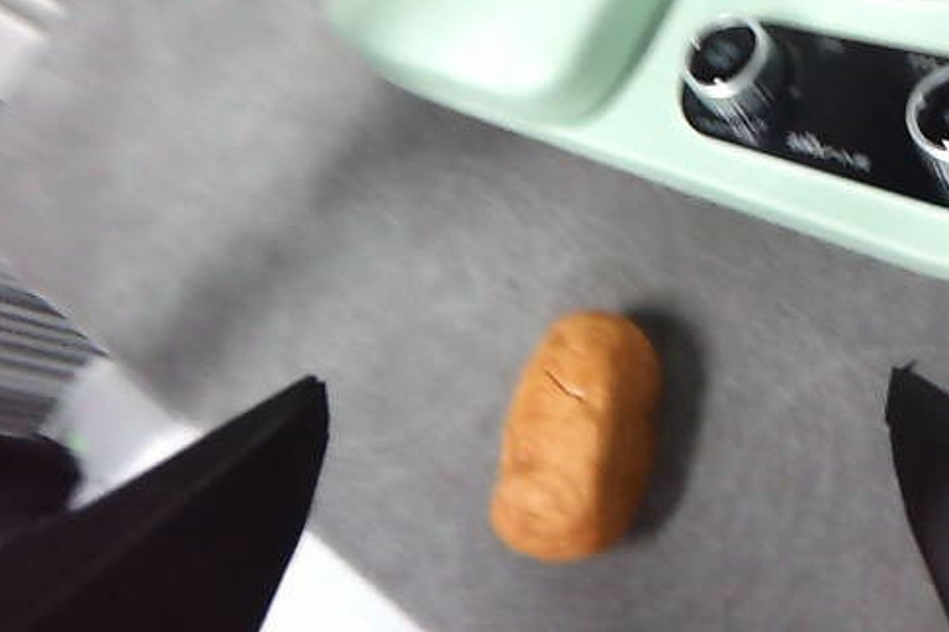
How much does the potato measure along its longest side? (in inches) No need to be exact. 3
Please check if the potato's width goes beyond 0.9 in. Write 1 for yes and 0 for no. 1
